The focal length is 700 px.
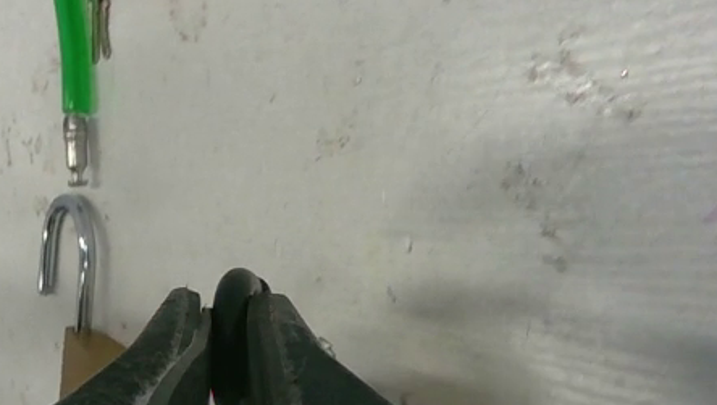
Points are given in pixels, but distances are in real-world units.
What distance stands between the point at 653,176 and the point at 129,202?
0.210 m

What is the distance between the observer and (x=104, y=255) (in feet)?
1.032

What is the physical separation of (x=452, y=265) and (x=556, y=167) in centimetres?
3.9

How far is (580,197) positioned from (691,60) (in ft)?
0.122

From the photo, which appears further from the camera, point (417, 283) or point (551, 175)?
point (417, 283)

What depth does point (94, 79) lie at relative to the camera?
0.311 meters

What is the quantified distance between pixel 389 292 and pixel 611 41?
90mm

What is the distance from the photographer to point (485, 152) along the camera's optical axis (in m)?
0.191

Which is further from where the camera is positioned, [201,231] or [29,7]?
[29,7]

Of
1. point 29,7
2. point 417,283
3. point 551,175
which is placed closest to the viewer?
point 551,175

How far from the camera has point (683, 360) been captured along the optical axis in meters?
0.163

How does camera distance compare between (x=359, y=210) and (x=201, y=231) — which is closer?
(x=359, y=210)

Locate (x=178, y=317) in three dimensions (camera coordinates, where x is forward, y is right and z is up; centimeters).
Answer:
(11.9, -3.2, -2.0)

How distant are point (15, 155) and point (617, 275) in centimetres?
32.1

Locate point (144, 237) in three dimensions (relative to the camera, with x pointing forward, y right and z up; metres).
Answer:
(0.291, -0.092, -0.015)

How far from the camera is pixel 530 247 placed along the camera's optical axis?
0.603 ft

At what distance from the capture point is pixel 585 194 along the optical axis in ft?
0.574

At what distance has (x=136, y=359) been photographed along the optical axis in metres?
0.097

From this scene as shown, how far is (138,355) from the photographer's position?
3.87 inches

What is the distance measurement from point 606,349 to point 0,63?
1.147 ft

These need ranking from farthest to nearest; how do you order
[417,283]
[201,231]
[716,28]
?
[201,231] → [417,283] → [716,28]

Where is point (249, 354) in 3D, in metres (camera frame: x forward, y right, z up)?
(0.125, -0.020, -0.028)

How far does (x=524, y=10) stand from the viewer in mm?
182
